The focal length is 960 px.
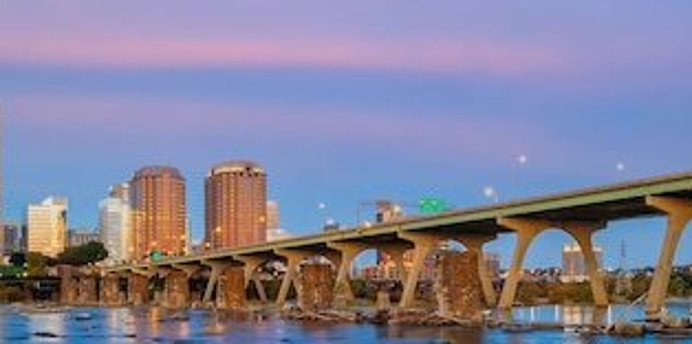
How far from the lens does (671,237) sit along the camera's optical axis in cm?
7596

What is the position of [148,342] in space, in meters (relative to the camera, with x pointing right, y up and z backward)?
(-13.92, -12.08, -68.20)

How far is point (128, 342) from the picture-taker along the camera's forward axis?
6811 centimetres

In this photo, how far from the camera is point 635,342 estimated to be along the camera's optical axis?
2483 inches

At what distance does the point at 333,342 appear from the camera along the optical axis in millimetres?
68368

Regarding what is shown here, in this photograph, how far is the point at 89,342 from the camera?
68.5 meters

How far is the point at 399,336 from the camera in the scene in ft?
250

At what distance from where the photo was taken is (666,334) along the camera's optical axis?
70.3 m

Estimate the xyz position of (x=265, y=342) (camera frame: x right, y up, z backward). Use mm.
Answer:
(-5701, -12143, -68366)

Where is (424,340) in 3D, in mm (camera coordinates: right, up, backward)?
(5717, -12312, -69949)

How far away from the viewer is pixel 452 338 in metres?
71.3

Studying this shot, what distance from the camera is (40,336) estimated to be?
246 feet
